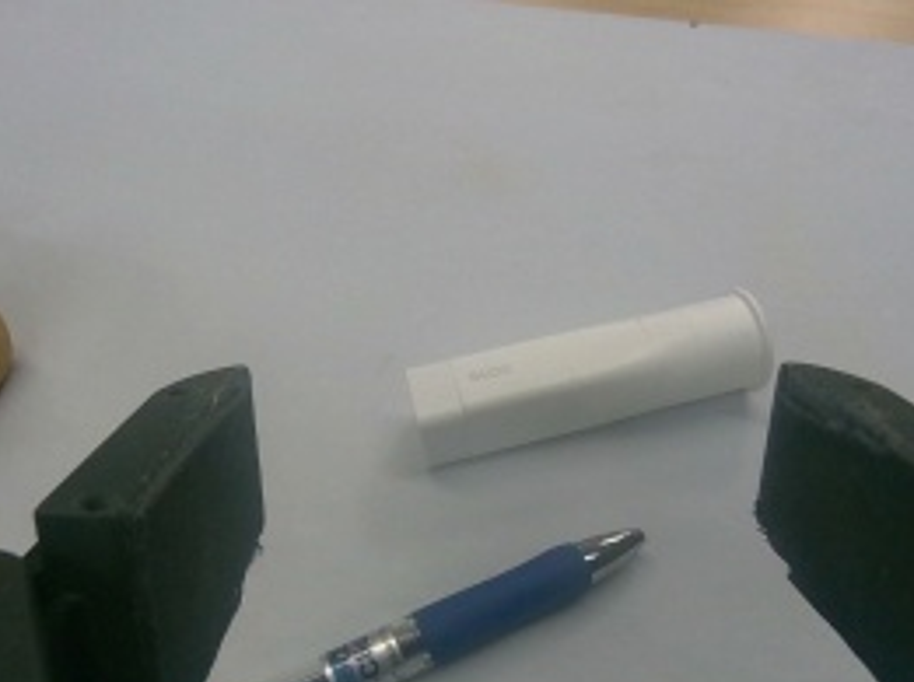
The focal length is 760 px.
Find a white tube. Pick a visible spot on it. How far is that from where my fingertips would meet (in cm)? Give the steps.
Where the fingertips would meet: at (517, 463), depth ~ 11.2 cm
White tube: at (527, 393), depth ~ 18.0 cm
Forward = object depth - fingertip depth = 18.0 - 11.2 = 6.8 cm
Right of the fingertips ~ 0.8 cm
Down from the fingertips ~ -1.3 cm
Straight-line distance = sqrt(forward**2 + right**2 + down**2) = sqrt(6.8**2 + 0.8**2 + (-1.3)**2) = 7.0 cm
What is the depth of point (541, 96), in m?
0.30
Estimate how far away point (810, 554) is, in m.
0.09
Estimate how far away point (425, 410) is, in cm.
17.9
